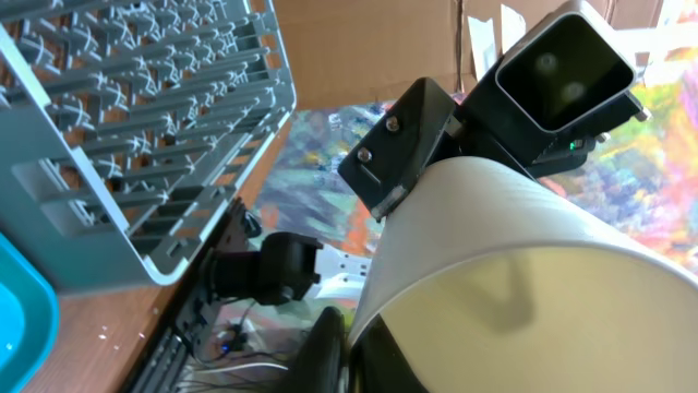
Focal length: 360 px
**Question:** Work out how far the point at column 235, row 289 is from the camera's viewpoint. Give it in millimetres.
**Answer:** 456 mm

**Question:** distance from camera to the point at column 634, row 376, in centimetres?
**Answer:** 9.4 cm

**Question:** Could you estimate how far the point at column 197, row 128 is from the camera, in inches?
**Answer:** 19.0 in

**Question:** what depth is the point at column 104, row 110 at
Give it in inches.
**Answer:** 13.9 in

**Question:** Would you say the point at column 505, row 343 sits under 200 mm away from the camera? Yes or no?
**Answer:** yes

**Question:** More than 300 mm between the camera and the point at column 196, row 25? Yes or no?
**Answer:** yes

